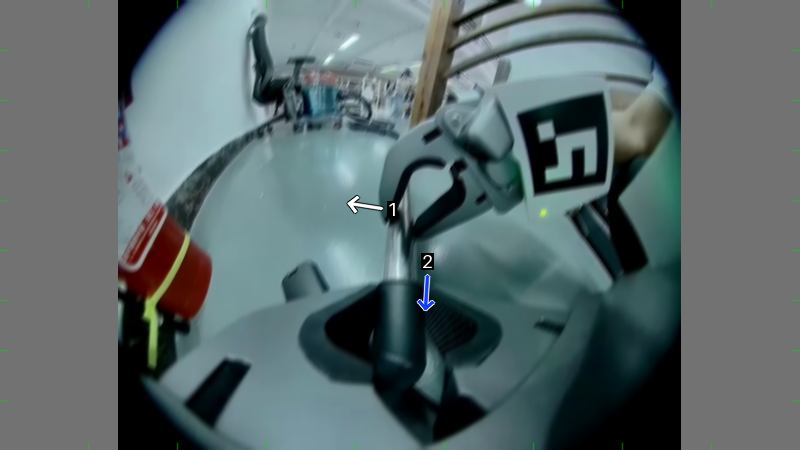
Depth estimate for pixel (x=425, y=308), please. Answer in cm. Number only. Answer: 9.1
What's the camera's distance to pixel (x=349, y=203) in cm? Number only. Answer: 24.8
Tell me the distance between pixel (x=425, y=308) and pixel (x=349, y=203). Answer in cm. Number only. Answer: 22.2
